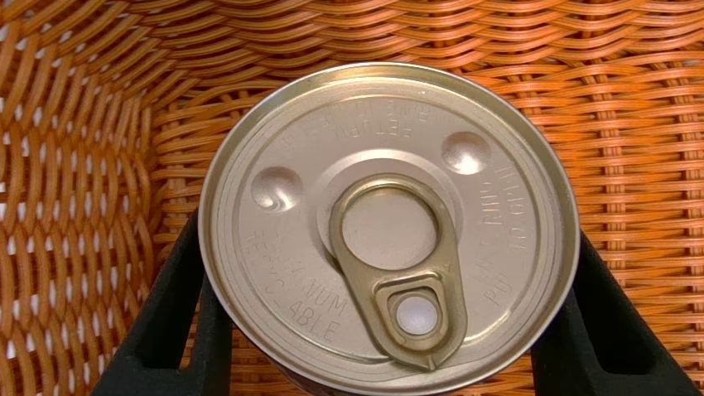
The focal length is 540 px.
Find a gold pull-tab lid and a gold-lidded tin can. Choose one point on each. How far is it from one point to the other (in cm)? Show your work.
Gold pull-tab lid: pixel (407, 299), depth ≈ 9.0 cm
Gold-lidded tin can: pixel (382, 158), depth ≈ 10.0 cm
Difference across the image ≈ 2.5 cm
Depth difference = 10.0 - 9.0 = 1.0 cm
Total distance = √(difference across the image² + depth difference²) = √(2.5² + 1.0²) = 2.7 cm
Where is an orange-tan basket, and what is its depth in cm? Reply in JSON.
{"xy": [43, 65], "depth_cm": 14.0}
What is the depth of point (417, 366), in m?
0.09
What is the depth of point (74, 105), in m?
0.15
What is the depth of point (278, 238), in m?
0.10
